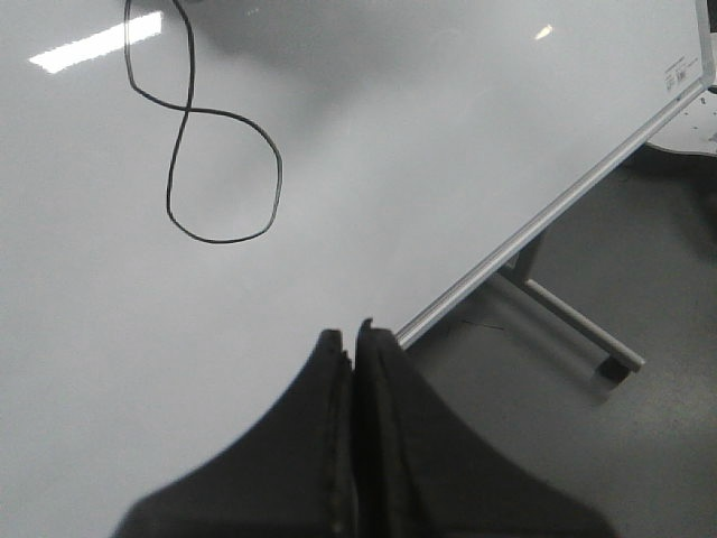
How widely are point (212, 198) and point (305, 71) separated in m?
0.105

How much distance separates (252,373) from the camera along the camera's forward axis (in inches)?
14.99

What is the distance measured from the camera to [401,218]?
1.423 ft

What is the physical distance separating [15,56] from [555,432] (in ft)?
4.234

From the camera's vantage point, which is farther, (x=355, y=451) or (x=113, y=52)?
(x=113, y=52)

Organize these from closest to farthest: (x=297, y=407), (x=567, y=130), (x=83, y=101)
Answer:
(x=297, y=407) < (x=83, y=101) < (x=567, y=130)

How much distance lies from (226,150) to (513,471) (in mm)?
303

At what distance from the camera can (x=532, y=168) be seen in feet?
1.679

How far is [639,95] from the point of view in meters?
0.595

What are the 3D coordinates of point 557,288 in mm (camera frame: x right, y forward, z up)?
(547, 1525, -123)

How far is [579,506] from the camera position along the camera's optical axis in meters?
0.060

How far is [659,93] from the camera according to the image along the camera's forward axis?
0.618 m

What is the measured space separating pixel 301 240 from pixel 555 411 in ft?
3.679

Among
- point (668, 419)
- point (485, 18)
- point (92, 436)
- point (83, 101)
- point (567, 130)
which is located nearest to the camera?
point (83, 101)

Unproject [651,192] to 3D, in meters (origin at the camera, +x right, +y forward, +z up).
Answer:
(0.925, 1.756, 0.164)

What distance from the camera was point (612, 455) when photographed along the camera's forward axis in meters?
1.245

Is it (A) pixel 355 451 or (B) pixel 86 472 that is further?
(B) pixel 86 472

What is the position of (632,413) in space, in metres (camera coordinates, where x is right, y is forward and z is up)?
(0.645, 1.310, -0.399)

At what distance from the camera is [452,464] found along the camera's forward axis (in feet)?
0.225

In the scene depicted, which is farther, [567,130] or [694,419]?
[694,419]

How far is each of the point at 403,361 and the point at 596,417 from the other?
53.92 inches

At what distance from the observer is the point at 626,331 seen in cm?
144.5
